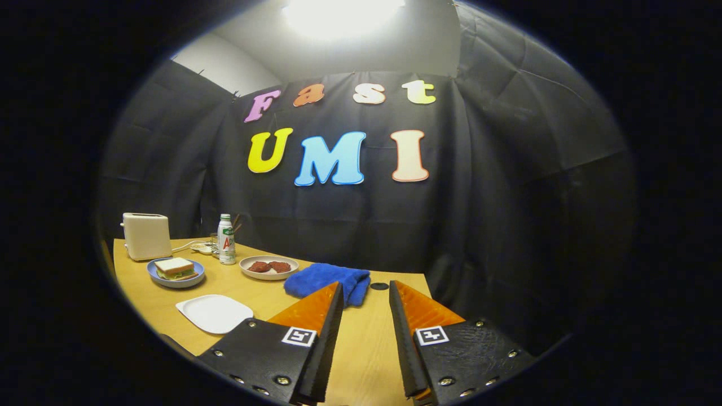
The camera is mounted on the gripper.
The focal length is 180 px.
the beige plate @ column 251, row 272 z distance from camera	430 mm
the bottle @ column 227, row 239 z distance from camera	502 mm
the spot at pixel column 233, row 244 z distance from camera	534 mm
